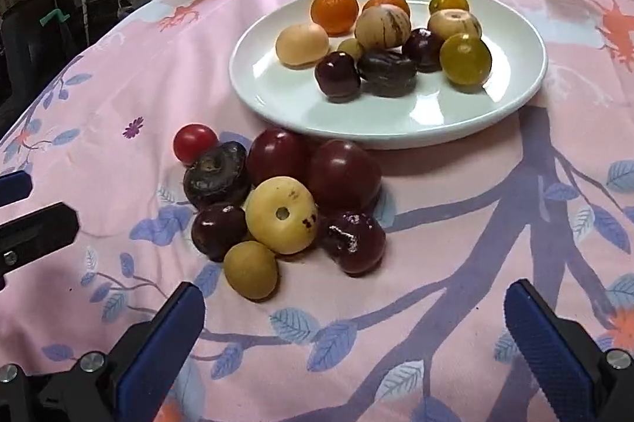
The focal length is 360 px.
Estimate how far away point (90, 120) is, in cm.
31.1
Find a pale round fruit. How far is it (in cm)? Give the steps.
Pixel: (302, 44)
Edge pixels: (275, 53), (329, 37)
Size in pixels = sqrt((329 - 275)**2 + (53 - 37)**2) = 56 px
Physical size ~ 4.7 cm
Distance from the camera = focal length * physical size / size in pixels = 360 * 4.7 / 56 = 30.2 cm
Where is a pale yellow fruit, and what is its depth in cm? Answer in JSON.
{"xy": [281, 214], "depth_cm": 17.0}
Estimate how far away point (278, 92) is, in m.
0.273
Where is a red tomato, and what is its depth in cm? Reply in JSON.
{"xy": [193, 142], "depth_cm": 22.5}
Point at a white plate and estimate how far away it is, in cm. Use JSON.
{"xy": [274, 87], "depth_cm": 27.7}
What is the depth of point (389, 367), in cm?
14.4
